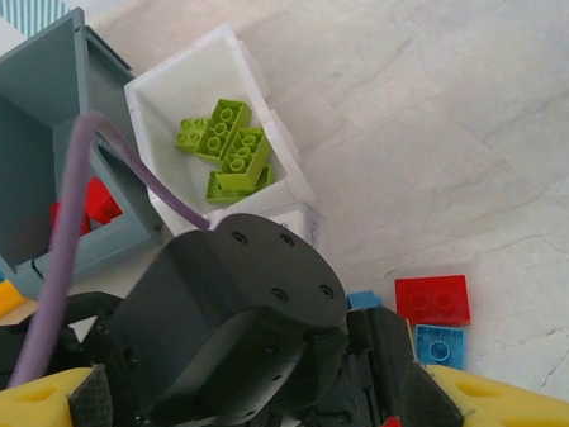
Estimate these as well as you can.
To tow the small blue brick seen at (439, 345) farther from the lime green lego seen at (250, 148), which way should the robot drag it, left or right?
right
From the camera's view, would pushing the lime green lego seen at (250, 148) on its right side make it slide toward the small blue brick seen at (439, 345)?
no
